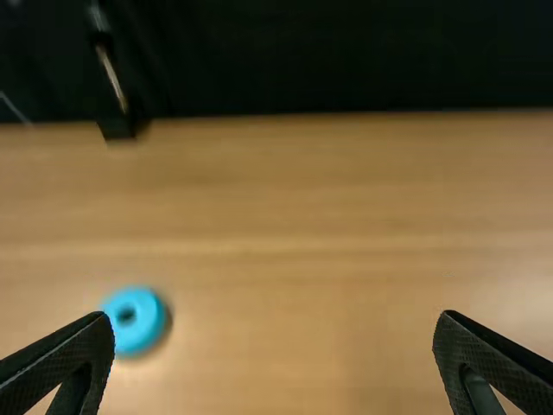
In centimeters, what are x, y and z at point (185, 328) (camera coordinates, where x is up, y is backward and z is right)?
(-11.0, -30.7, -7.9)

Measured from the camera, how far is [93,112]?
0.615 m

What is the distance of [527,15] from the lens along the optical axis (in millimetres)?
473

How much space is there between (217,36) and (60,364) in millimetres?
536

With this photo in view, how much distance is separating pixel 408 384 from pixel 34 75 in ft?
2.281

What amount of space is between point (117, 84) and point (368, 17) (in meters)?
0.377

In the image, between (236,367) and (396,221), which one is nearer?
(236,367)

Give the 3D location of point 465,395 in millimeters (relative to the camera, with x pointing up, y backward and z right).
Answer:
(-45, -80, 47)

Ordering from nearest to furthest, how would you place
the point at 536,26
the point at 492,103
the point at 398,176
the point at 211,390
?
the point at 211,390 < the point at 398,176 < the point at 536,26 < the point at 492,103

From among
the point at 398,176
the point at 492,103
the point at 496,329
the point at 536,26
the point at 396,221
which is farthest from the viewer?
the point at 492,103

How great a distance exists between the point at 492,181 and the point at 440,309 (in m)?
0.198

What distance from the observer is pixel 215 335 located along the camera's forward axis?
302 millimetres

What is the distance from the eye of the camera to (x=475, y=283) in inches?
12.70

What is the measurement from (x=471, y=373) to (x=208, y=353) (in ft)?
0.826

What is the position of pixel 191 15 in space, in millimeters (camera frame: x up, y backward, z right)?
(288, -493, -118)

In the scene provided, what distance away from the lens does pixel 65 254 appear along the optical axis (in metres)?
0.365

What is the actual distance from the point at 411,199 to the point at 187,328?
0.285m

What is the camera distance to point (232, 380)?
276 millimetres

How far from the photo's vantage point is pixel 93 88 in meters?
0.580

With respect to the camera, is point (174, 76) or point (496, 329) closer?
point (496, 329)

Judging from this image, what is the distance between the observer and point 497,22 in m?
0.482

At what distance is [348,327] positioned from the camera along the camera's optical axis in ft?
0.987

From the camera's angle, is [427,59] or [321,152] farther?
[427,59]
